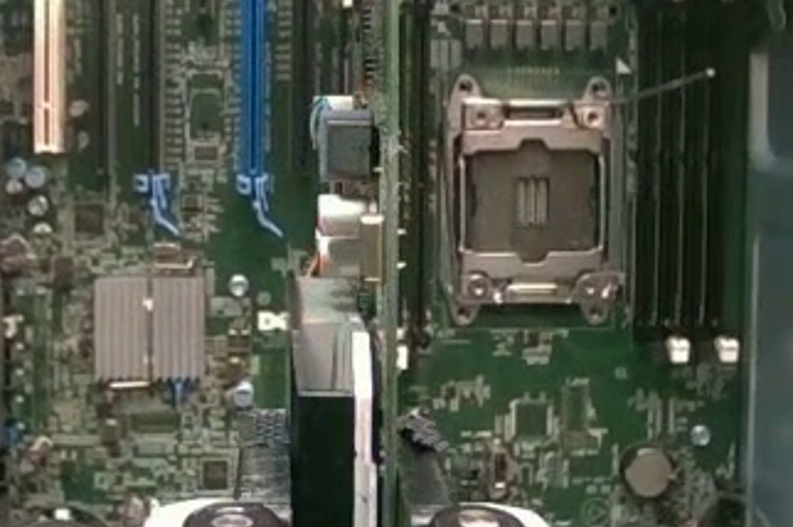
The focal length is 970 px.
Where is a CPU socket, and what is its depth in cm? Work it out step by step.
Position in the image: (530, 171)
Opposite edges: (530, 302), (534, 98)
Size in the image = sqrt((534 - 530)^2 + (302 - 98)^2) = 204 px
Actual size ≈ 8.4 cm
Depth = focal length * actual size / size in the image = 970 * 8.4 / 204 = 39.9 cm
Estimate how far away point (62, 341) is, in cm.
39.8
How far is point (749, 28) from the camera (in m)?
0.400
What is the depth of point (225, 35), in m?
0.398
